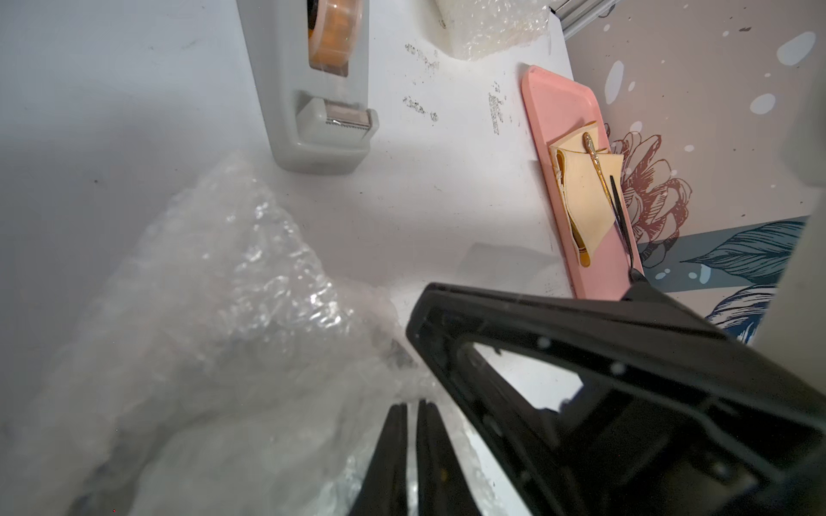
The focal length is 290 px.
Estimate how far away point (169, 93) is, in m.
0.13
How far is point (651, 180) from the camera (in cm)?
50.4
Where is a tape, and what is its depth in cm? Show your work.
Location: (334, 27)
Edges: (309, 33), (358, 33)
Size in pixels = 358 - 309 = 49 px
True size ≈ 2.4 cm
Distance = focal length · true size / size in pixels = 290 · 2.4 / 49 = 14.2 cm
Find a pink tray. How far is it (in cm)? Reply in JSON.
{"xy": [560, 104], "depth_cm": 44.3}
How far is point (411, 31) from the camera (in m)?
0.25
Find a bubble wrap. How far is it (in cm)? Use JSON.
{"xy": [488, 26], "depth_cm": 22.4}
